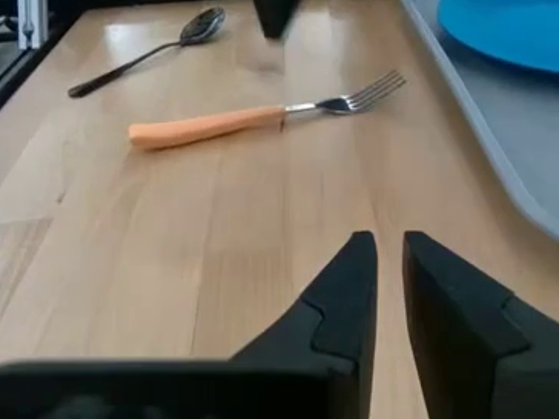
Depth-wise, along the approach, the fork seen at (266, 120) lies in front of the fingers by 25.7 centimeters.
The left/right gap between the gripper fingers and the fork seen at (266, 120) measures 7.0 centimeters left.
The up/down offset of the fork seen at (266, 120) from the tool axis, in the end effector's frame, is 4.0 centimeters down.
